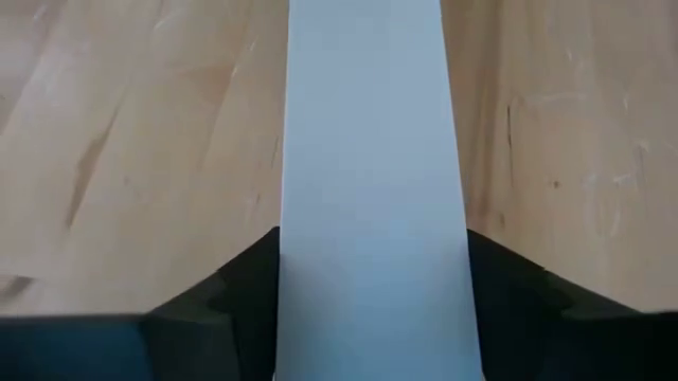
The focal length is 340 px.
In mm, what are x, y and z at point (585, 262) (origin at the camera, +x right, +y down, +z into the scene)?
(102, 30, 142)

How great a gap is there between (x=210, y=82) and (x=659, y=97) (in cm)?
21.7

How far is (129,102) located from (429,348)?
157 mm

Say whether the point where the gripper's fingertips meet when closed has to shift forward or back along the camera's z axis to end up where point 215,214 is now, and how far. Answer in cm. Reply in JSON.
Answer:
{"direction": "forward", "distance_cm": 3.1}

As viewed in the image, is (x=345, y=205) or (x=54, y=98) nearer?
(x=345, y=205)

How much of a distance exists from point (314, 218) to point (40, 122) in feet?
0.466

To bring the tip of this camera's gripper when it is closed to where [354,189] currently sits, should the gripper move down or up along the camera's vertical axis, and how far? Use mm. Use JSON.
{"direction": "up", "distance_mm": 19}

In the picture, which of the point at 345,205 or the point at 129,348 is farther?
the point at 345,205

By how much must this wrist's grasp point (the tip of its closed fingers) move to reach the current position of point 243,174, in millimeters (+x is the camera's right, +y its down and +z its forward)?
(-51, -25, 37)

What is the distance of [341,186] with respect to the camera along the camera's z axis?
0.093 meters

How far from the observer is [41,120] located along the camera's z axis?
14.9cm

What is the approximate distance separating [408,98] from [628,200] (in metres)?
0.122

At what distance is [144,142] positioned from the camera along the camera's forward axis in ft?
0.486

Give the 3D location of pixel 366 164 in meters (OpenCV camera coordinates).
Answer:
(0.007, -0.007, 0.095)

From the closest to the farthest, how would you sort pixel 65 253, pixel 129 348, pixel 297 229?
1. pixel 129 348
2. pixel 297 229
3. pixel 65 253

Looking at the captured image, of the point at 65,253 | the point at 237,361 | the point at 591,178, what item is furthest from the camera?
the point at 591,178

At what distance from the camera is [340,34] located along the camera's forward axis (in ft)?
0.361

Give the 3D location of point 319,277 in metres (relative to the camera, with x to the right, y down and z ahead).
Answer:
(-0.005, 0.022, 0.085)

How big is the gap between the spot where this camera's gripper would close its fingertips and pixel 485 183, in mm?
71

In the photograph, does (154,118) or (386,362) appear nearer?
(386,362)

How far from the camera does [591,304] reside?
0.062m

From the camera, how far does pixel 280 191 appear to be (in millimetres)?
144

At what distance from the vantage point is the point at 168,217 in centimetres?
13.9

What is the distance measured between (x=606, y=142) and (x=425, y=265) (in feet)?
0.433

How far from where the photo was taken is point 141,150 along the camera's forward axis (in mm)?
147

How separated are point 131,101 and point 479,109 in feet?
0.522

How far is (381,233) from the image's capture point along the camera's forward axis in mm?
89
